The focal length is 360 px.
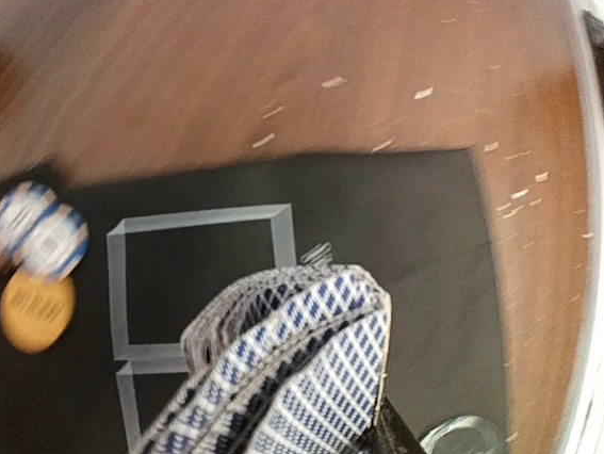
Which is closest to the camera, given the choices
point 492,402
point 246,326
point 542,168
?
point 246,326

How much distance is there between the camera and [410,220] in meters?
0.20

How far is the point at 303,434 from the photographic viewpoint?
60mm

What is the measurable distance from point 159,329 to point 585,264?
0.31 metres

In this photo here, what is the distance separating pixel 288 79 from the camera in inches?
8.87

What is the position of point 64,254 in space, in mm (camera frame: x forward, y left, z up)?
(170, 133, -15)

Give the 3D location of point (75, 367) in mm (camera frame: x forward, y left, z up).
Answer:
(160, 125, -77)

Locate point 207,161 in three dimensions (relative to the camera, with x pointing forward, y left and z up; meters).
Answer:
(0.203, 0.056, 0.039)

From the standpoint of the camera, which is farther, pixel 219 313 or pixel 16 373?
pixel 16 373

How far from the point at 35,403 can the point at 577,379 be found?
37.2cm

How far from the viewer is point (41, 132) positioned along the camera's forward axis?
0.19 m

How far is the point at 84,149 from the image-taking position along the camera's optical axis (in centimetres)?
19.5

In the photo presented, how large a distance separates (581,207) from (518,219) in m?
0.08

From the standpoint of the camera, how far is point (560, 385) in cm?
20.1

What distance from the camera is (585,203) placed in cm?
24.3

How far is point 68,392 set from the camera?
0.16 metres

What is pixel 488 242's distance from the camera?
0.20 metres

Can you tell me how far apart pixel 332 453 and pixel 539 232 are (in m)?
0.24

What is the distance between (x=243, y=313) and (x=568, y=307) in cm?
26.2

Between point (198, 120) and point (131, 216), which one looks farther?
point (198, 120)

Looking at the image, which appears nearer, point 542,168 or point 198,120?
point 198,120

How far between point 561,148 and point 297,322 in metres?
0.31

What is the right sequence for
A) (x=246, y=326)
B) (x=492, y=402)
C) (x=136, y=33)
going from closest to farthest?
(x=246, y=326) < (x=492, y=402) < (x=136, y=33)
